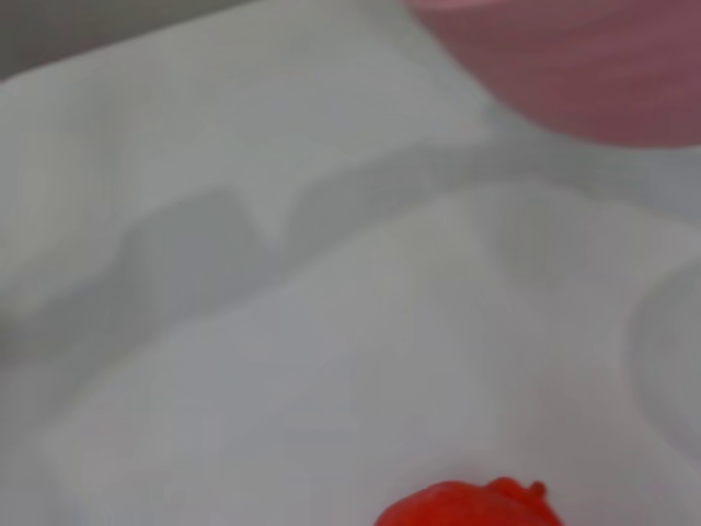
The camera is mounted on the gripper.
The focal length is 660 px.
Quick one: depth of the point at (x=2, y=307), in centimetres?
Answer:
approx. 39.5 centimetres
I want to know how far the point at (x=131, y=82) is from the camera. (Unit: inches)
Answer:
approx. 22.8 inches
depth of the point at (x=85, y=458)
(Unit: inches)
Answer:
approx. 12.2 inches
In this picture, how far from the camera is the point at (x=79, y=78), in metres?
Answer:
approx. 0.604 metres
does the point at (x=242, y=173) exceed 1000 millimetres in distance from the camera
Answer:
no
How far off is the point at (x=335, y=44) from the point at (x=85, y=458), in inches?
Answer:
approx. 15.3 inches
